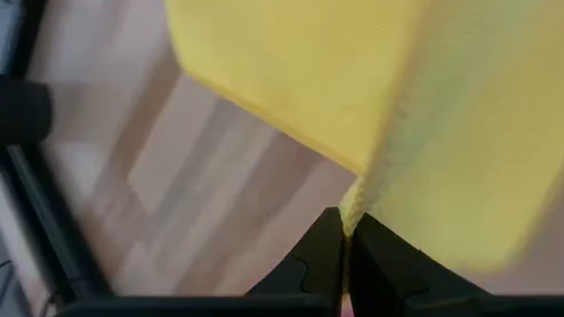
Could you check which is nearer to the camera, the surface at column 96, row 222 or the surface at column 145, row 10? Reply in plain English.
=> The surface at column 145, row 10, it seems.
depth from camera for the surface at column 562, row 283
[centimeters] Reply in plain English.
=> Looks like 14 cm.
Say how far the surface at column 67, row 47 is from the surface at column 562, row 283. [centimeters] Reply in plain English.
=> 45 cm
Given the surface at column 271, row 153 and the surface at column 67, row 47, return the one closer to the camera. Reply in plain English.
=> The surface at column 271, row 153 is closer.
